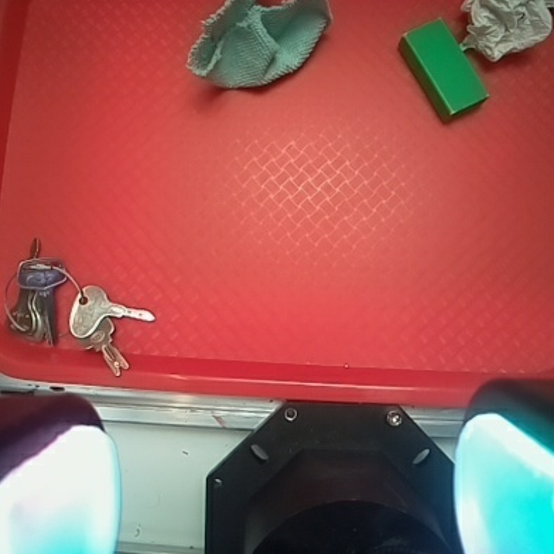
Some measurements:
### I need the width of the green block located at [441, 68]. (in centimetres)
3.7 cm

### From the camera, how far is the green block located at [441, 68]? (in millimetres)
300 mm

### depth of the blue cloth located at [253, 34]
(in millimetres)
291 mm

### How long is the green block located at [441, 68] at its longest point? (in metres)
0.065 m

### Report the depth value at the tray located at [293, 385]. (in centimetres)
27.9 cm

